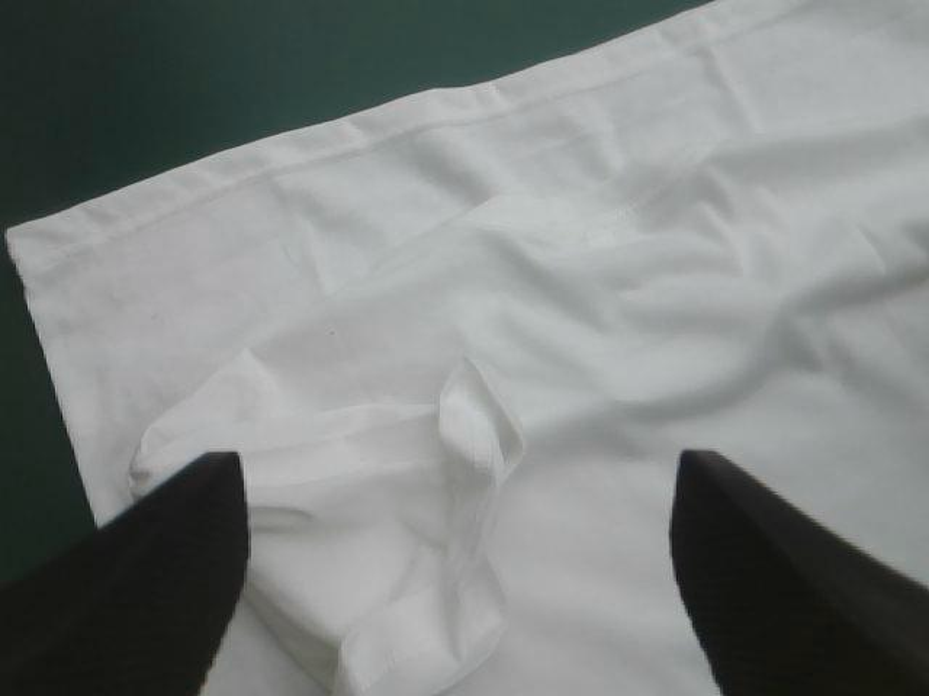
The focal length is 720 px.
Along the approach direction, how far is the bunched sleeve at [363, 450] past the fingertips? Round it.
around 18 cm
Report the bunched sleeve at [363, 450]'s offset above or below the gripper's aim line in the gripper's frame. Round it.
down 10 cm
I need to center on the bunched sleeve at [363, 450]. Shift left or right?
left
